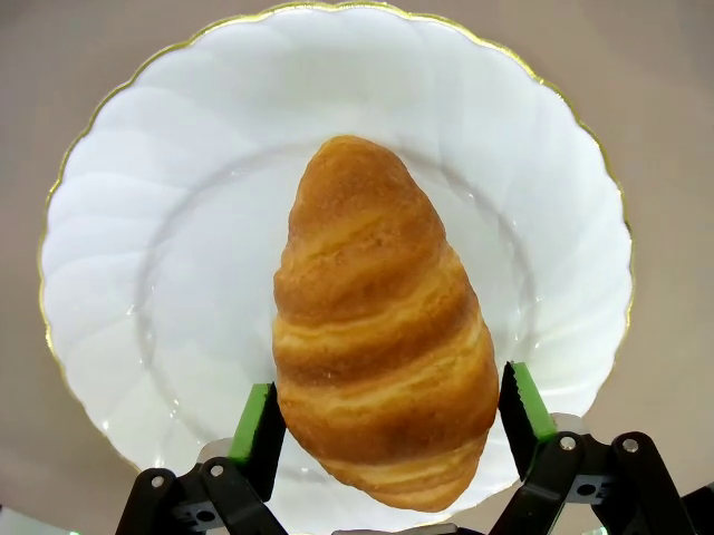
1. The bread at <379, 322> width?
0.061 meters
